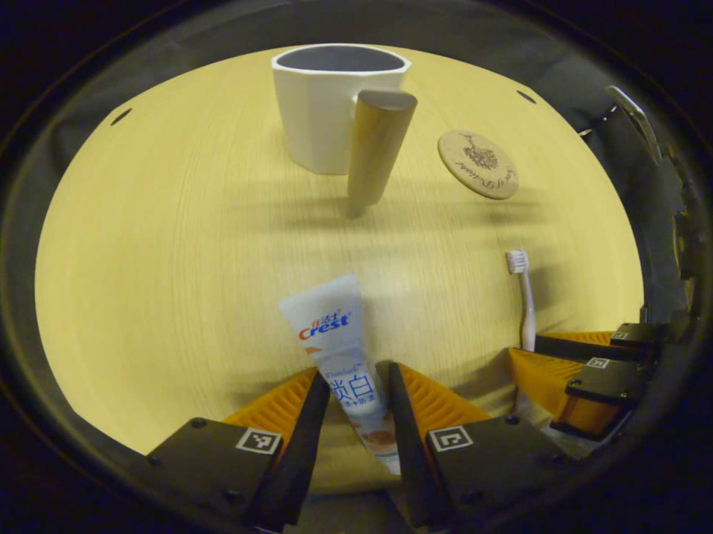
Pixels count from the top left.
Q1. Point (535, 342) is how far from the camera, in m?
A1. 0.154 metres

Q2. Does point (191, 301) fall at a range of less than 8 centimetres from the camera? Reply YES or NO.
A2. NO

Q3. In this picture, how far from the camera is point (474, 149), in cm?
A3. 20.0 centimetres

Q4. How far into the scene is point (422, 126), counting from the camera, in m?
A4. 0.196 metres

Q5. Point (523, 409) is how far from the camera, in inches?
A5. 5.4 inches

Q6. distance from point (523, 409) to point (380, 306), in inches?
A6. 7.1 inches

